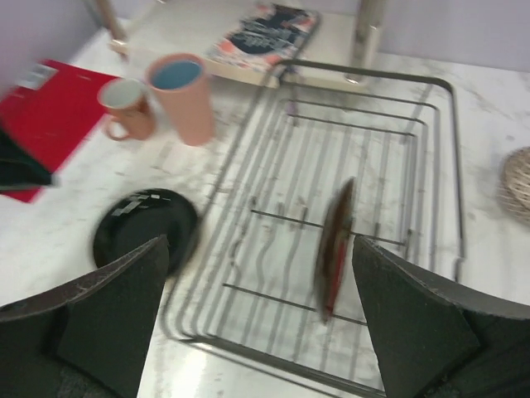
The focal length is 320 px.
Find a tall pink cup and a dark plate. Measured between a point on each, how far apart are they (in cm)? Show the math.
Tall pink cup: pixel (177, 80), depth ≈ 48.9 cm
Dark plate: pixel (147, 215), depth ≈ 47.2 cm
Difference in the image plane ≈ 20.6 cm
Depth difference = 48.9 − 47.2 = 1.7 cm
Total distance = √(difference in the image plane² + depth difference²) = √(20.6² + 1.7²) = 20.7 cm
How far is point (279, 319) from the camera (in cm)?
39.3
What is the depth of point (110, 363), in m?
0.093
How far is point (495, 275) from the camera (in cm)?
40.0
